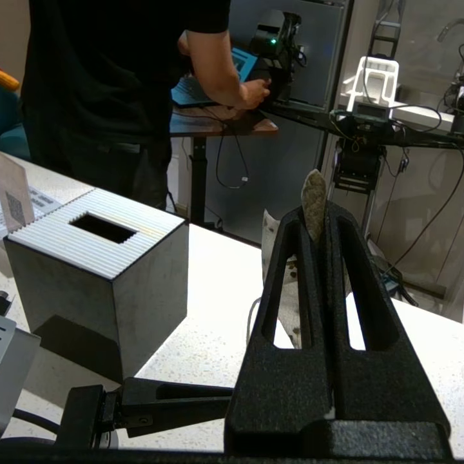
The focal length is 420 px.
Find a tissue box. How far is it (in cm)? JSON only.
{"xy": [95, 283], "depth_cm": 39.3}
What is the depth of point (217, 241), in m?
0.71
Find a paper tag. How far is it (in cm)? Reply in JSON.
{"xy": [313, 195], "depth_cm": 12.3}
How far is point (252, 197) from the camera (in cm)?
188.1
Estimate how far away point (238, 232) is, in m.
2.01
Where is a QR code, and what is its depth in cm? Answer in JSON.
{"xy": [15, 194], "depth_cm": 56.9}
